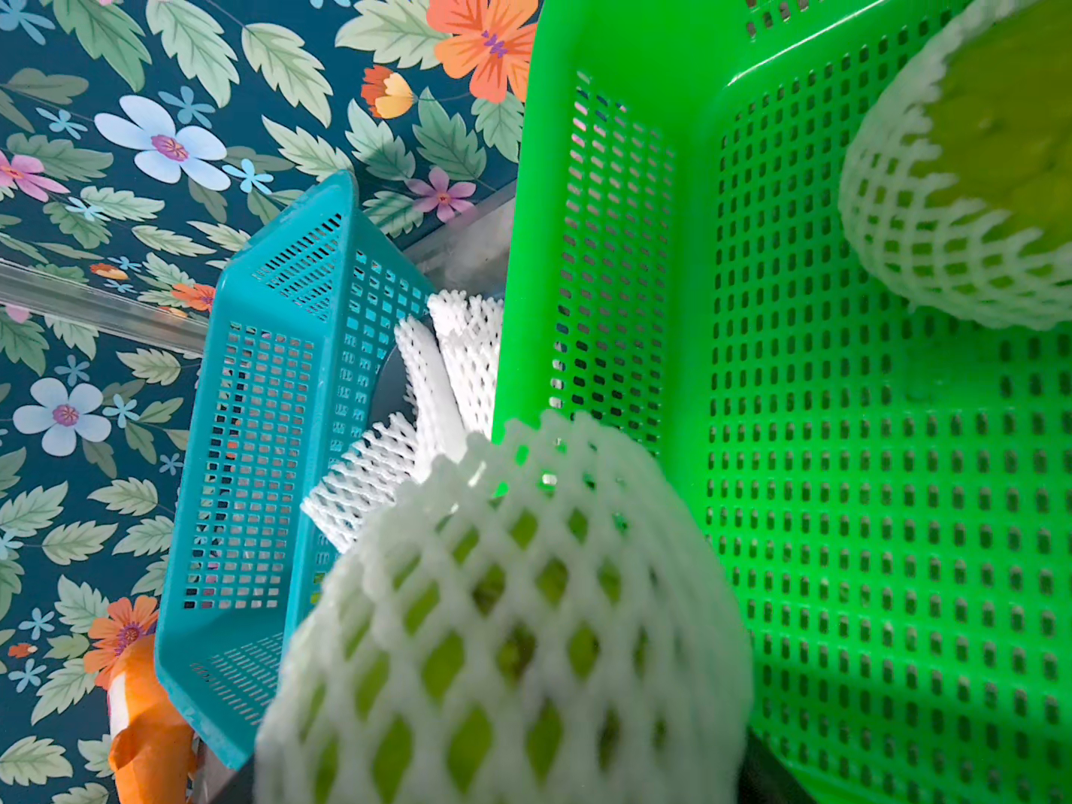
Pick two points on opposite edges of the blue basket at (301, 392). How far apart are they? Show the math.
Physical size ≈ 37.1 cm
Edges: (173, 702), (357, 201)
Apparent size = √((357 − 173)² + (702 − 201)²) = 534 px
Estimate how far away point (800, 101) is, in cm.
22.9
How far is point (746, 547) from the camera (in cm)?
21.9
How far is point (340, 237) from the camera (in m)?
0.310
